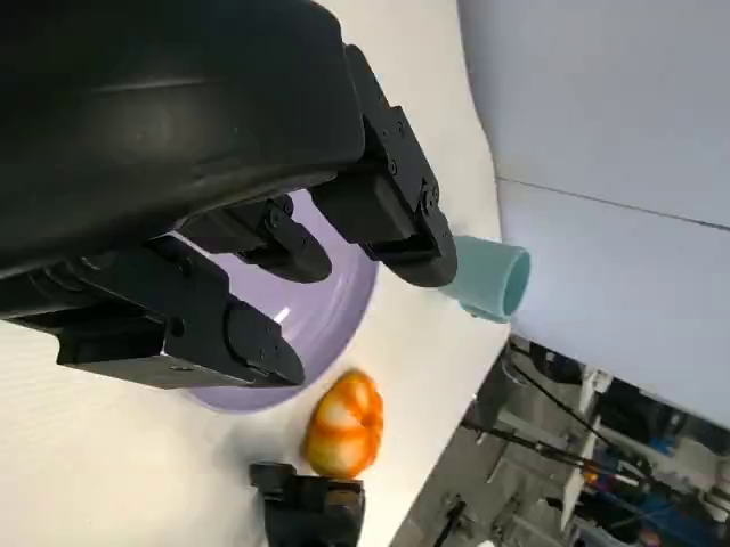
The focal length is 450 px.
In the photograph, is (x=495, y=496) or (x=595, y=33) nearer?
(x=595, y=33)

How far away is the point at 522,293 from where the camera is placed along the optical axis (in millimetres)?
497

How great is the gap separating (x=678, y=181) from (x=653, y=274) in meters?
0.142

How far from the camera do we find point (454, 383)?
2.282 ft

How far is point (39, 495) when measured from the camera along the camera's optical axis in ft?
0.801

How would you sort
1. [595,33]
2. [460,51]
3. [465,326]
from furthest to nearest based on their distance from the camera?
1. [465,326]
2. [460,51]
3. [595,33]

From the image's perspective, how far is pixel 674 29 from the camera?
1.101 feet

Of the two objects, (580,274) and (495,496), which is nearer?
(580,274)

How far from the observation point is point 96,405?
25.5cm

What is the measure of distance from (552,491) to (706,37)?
16.840 feet

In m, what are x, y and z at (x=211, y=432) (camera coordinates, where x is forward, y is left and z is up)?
(0.332, 0.118, -0.117)

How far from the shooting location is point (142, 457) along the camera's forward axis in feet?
0.950

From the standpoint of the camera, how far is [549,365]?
219.6cm

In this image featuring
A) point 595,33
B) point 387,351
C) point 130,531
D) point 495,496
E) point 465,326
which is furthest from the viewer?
point 495,496

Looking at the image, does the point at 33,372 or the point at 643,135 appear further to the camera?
the point at 643,135

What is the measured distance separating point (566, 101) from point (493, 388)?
1.370 metres

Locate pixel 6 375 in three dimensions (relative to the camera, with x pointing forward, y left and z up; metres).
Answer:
(0.215, 0.177, -0.049)

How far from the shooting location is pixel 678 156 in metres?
0.404

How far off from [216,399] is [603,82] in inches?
16.29

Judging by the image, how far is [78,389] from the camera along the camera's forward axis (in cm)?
24.4

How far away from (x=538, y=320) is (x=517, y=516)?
187.49 inches

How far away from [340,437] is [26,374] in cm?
25.6

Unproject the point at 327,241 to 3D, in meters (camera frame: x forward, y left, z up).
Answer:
(0.361, 0.035, 0.028)
